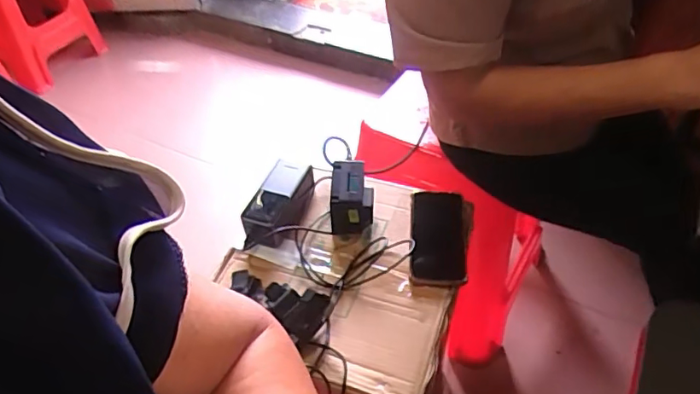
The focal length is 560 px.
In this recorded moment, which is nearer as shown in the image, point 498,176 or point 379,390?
point 379,390

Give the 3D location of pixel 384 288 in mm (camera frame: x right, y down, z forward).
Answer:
(44, 118, 716)

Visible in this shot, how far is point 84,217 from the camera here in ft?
0.827

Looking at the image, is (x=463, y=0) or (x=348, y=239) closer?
(x=463, y=0)

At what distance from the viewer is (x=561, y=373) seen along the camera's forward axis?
1185 millimetres

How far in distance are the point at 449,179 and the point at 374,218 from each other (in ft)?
0.619

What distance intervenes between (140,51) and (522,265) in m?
1.806

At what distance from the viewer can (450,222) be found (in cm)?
87.2

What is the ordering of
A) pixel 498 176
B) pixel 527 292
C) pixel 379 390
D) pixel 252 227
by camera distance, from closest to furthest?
pixel 379 390 → pixel 252 227 → pixel 498 176 → pixel 527 292

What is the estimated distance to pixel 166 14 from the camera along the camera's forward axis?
6.882ft

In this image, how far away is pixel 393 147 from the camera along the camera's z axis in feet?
3.171

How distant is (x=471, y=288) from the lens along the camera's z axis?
1080mm

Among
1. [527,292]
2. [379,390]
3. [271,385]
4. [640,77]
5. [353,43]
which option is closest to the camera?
[271,385]

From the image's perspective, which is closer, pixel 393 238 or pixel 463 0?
pixel 463 0

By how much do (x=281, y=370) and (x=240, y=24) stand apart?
1917mm

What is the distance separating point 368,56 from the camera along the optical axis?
195.7 centimetres

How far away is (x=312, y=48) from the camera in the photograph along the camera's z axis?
2057mm

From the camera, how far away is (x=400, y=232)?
2.535 feet

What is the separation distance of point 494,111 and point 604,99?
0.116 meters

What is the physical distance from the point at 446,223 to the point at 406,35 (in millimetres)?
373

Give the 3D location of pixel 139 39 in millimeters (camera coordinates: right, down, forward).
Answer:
(-844, -632, 2236)

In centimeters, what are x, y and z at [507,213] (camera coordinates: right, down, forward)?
(28.3, 3.0, 100.0)

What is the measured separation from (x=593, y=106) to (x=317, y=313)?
0.380m
